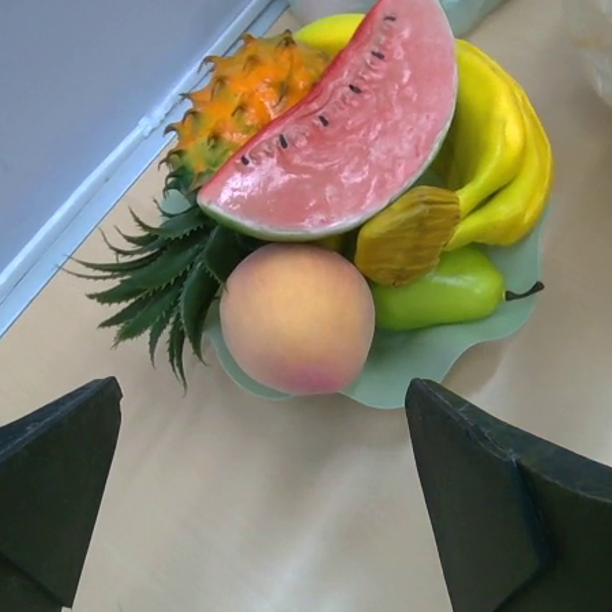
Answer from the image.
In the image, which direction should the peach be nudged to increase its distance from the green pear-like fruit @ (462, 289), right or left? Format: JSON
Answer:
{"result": "left"}
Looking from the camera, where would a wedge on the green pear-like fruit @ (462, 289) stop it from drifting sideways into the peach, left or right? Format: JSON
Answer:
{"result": "left"}
